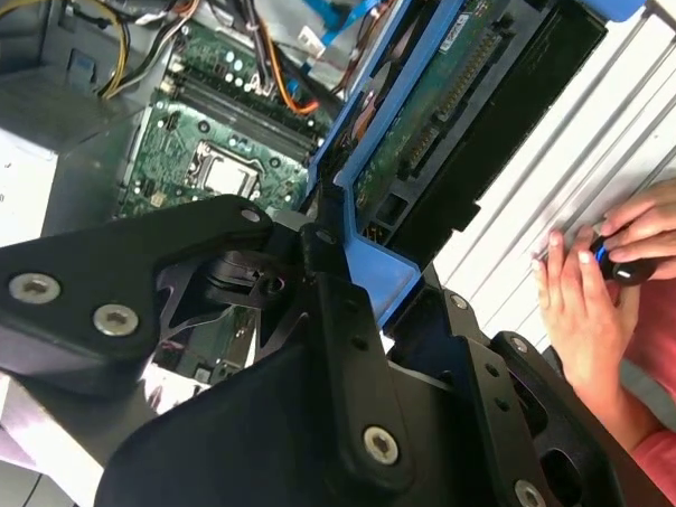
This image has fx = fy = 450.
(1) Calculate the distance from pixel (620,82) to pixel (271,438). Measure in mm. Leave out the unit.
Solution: 488
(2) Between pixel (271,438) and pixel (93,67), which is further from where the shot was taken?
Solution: pixel (93,67)
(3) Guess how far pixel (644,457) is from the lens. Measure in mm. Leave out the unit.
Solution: 605
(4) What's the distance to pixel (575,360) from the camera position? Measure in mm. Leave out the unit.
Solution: 527
